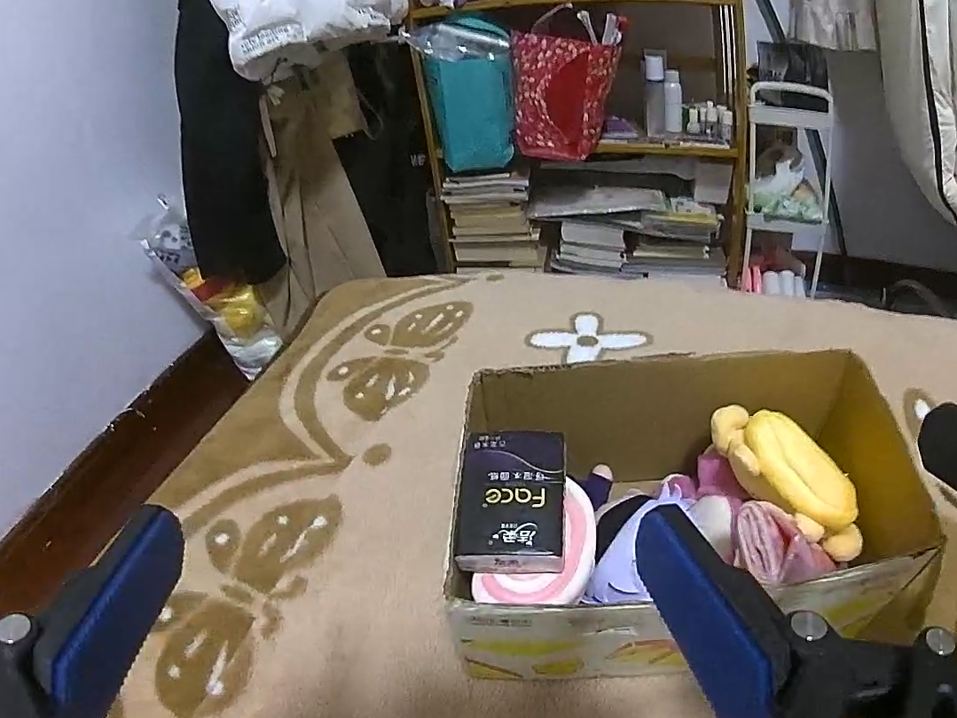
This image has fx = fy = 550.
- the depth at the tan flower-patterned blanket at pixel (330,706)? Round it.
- 10 inches
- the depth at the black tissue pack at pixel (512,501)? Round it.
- 9 inches
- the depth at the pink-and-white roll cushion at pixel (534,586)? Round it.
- 9 inches
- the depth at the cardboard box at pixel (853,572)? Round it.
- 6 inches
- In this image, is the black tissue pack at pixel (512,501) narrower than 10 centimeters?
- yes
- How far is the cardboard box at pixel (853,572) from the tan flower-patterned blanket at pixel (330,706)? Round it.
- 11 inches
